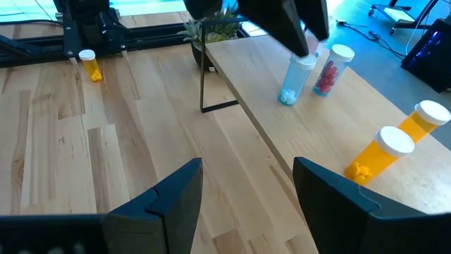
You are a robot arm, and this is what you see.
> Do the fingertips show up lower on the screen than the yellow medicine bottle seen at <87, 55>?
Yes.
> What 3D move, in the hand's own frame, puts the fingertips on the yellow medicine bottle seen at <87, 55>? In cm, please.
27.9 centimeters to the left, 3.3 centimeters up, 34.7 centimeters forward.
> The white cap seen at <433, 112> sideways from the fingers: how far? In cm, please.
17.4 centimeters to the right.
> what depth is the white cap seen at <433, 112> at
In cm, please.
~20.5 centimeters.
